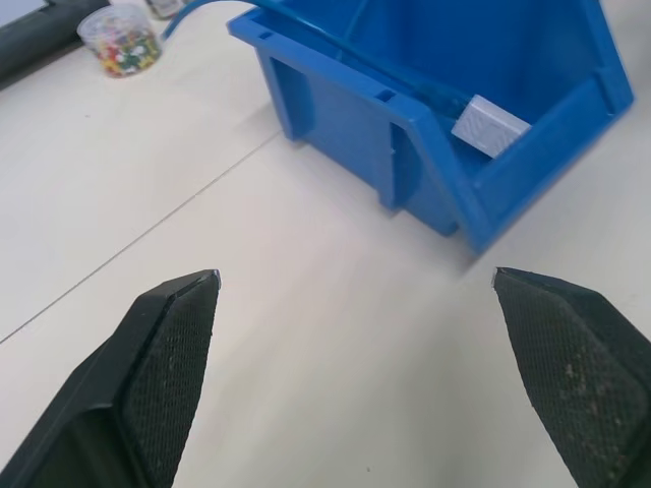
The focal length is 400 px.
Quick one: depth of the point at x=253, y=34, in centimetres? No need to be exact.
About 21 cm from the camera.

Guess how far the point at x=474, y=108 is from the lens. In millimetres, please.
The camera is 221 mm from the point at x=474, y=108.

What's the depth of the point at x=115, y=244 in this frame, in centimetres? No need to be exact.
About 26 cm.

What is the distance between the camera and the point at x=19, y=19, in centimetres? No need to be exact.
Somewhere near 41 cm.

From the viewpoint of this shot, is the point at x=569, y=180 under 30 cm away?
yes

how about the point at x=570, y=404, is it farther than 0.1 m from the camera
no

